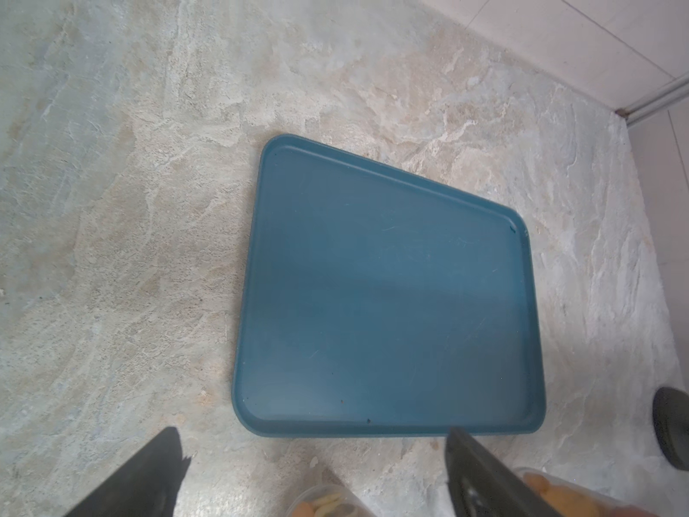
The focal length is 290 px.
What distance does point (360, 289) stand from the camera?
296 millimetres

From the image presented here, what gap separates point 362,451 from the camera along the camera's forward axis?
0.264 metres

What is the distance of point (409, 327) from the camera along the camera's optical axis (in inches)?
12.26

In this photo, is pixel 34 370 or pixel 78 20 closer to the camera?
pixel 34 370

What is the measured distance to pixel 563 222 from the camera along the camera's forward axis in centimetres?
49.3

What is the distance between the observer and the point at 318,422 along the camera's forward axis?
9.81 inches

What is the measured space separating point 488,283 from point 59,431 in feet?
1.417

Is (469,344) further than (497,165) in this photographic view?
No

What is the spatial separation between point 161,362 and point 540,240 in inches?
19.72

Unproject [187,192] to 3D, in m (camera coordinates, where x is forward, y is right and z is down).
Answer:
(0.243, -0.139, -0.054)

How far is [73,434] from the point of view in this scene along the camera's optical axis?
0.173 m

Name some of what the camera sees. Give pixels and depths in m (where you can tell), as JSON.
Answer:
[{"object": "tray", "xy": [383, 291], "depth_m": 0.307}, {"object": "round-footed stand", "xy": [678, 429]}]

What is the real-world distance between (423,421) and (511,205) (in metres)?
0.310

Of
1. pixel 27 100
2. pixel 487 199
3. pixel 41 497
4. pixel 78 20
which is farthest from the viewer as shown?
pixel 487 199

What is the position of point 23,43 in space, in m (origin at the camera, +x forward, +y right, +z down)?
(0.212, -0.257, -0.162)

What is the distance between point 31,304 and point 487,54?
64.5 cm

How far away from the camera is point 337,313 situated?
0.913 feet

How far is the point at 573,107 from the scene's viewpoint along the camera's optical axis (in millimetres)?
595
